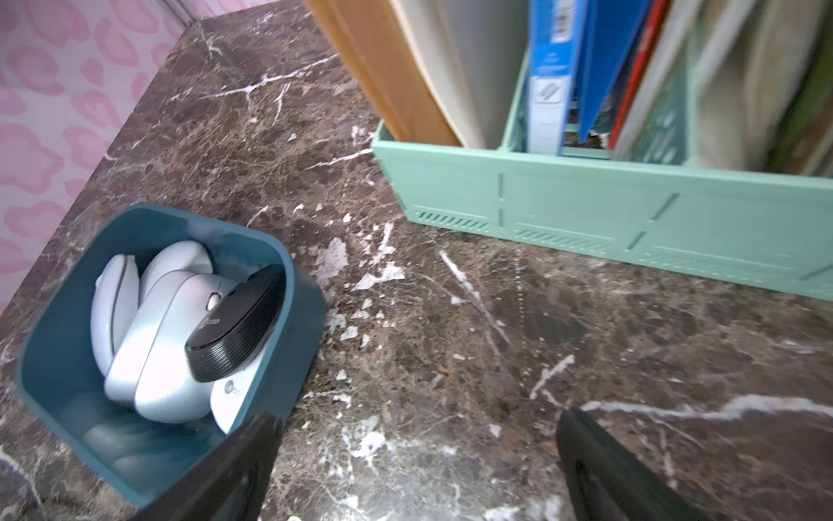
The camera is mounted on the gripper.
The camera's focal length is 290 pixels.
How far left or right of the fingertips is the storage box @ column 140, row 453? Tell me briefly.

19.8 cm to the left, more or less.

Is the mint-green slotted plastic file organiser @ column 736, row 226 to the gripper's left or to its right? Tell me briefly.

Confirmed: right.

Fingertips: closer than 46 cm to the white mouse @ column 117, row 283? Answer yes or no.

Yes

How far to go forward till I'm level with the storage box @ column 140, row 453? Tell me briefly.

6.6 cm or so.

